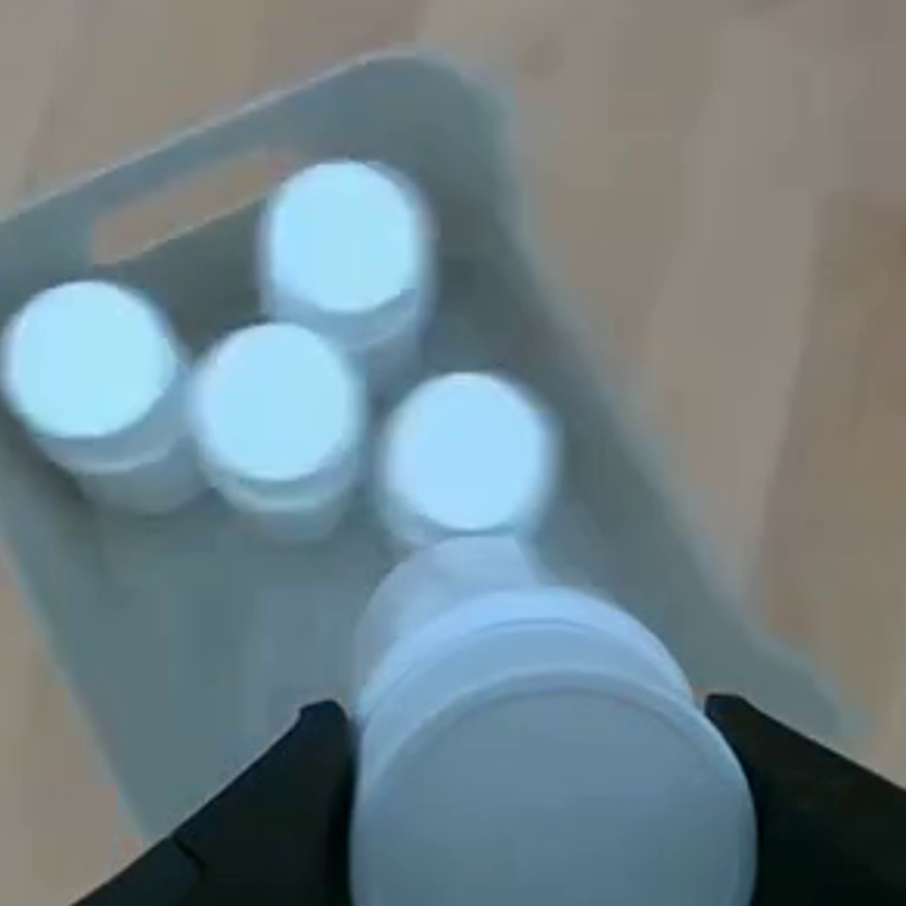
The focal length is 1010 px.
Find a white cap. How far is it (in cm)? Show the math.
Location: (466, 473)
Edges: (379, 468), (557, 444)
Size in pixels = sqrt((557 - 379)^2 + (468 - 444)^2) = 180 px
Physical size: about 4.0 cm
Depth = focal length * physical size / size in pixels = 1010 * 4.0 / 180 = 22.4 cm
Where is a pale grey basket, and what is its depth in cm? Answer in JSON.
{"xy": [200, 615], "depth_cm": 28.5}
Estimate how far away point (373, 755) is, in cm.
8.9
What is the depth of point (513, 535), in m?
0.23
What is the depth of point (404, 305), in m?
0.24
